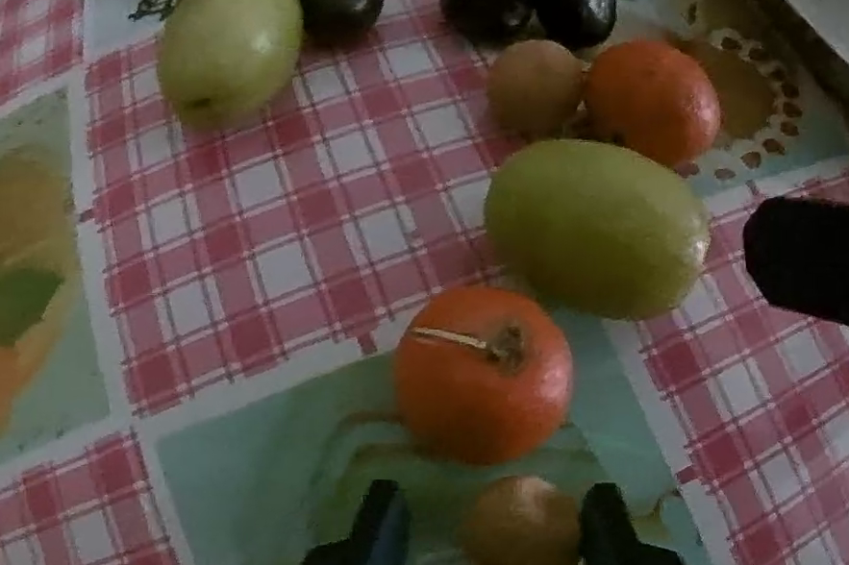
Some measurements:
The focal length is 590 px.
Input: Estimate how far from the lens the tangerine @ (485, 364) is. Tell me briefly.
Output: The depth is 0.108 metres.
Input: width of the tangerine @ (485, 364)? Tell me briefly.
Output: That'd be about 0.035 metres.
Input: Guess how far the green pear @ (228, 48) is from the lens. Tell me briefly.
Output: I'd estimate 0.119 metres.
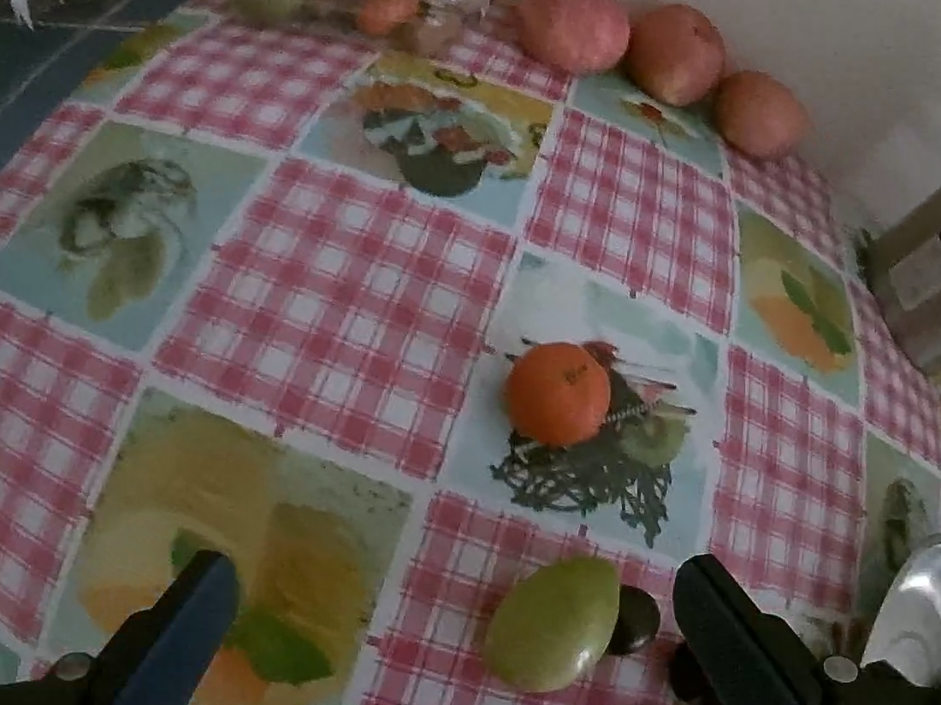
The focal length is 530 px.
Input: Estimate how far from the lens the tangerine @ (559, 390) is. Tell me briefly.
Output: The depth is 0.184 metres.
